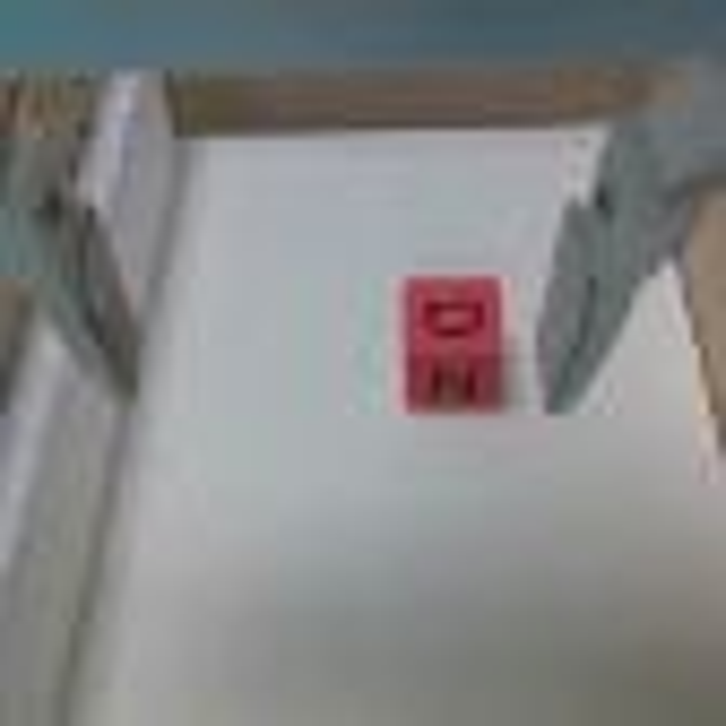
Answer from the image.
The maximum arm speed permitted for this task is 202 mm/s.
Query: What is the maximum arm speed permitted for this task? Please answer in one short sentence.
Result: The maximum permitted arm speed is 202 mm/s.
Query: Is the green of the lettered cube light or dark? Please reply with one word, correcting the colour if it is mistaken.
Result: Red
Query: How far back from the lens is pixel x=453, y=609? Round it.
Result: 29 cm
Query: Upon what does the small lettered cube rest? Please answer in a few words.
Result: On the flat white surface
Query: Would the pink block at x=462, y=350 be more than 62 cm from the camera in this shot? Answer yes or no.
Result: no
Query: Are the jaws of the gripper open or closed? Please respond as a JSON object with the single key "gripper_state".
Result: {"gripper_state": "open"}
